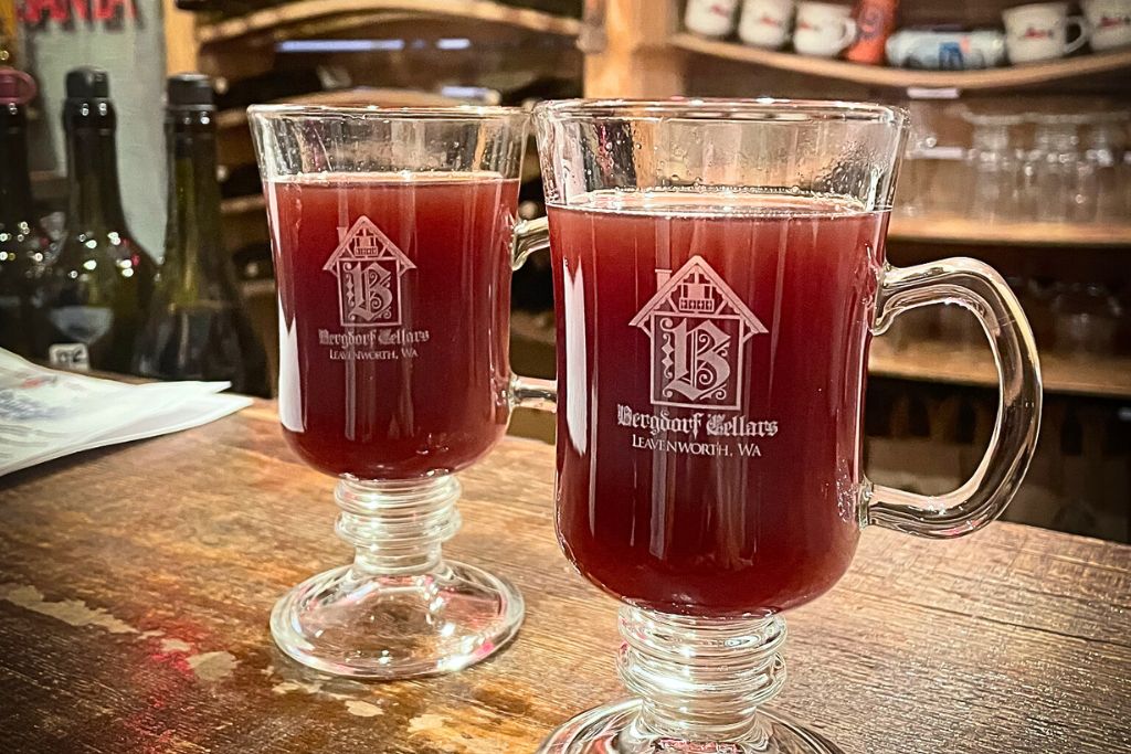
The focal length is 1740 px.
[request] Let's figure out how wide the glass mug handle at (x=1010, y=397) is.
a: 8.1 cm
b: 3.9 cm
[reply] b
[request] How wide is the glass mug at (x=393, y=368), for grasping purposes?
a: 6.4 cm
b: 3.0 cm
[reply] a
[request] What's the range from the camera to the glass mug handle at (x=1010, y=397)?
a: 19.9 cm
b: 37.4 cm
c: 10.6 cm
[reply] b
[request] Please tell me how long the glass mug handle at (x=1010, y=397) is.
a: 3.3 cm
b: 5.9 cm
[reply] b
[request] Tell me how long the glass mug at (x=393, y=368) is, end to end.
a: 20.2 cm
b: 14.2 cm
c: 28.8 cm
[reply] b
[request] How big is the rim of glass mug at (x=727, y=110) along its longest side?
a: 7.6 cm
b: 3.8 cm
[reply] a
